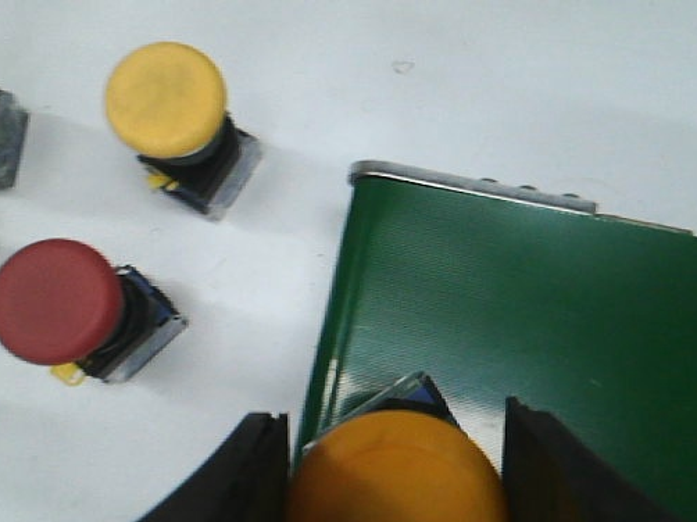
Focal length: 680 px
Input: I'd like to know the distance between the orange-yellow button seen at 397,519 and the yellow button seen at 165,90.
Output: About 16.3 centimeters, straight-line.
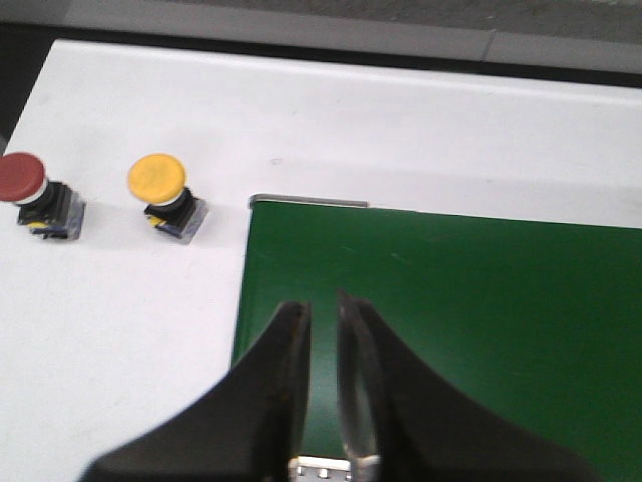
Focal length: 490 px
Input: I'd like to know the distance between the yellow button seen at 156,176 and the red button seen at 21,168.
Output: About 9.0 centimeters, straight-line.
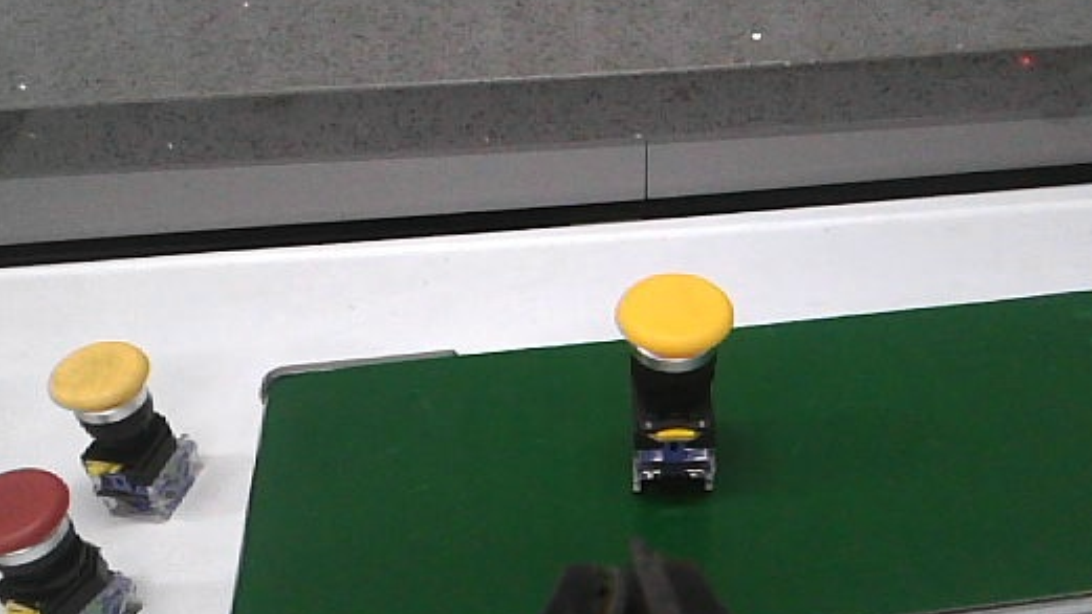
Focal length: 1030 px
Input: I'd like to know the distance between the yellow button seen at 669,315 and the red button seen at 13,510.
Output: About 24.0 centimeters, straight-line.
